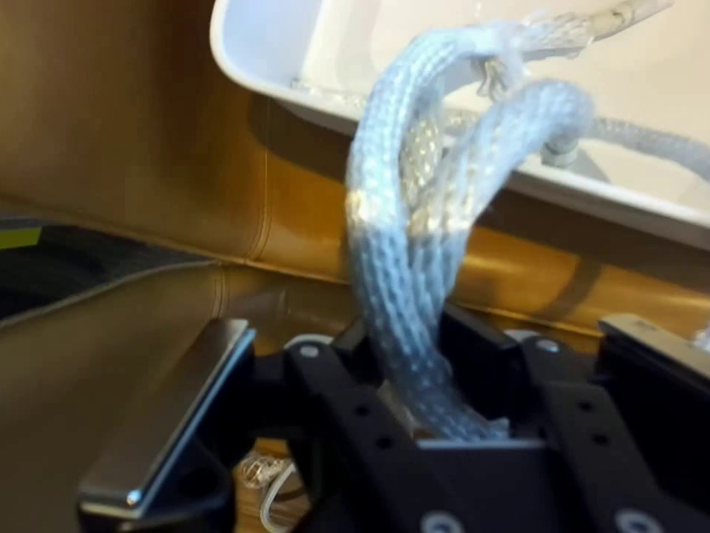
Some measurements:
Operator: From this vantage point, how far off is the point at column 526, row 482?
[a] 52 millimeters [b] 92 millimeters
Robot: [b] 92 millimeters
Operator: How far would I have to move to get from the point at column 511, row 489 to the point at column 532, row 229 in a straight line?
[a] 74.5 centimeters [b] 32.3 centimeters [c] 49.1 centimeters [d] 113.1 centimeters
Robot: [b] 32.3 centimeters
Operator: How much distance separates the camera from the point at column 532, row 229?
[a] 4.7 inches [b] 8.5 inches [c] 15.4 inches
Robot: [c] 15.4 inches
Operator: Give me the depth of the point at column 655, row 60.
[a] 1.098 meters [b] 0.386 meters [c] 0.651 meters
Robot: [b] 0.386 meters
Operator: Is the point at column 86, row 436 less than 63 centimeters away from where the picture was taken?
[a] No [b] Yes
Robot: [b] Yes
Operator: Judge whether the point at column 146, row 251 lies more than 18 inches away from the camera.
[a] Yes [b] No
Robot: [a] Yes
